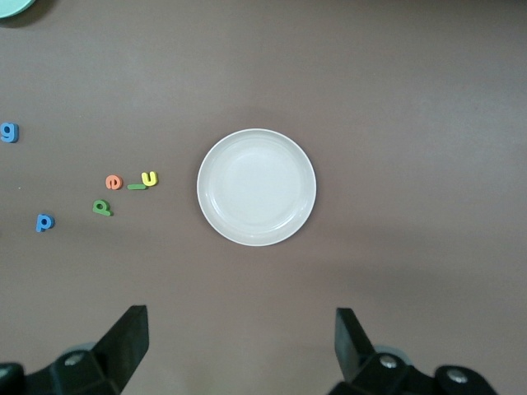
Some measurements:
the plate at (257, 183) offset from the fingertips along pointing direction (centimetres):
39.7
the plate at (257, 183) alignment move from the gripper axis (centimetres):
0.0 to the right; 4.1 up
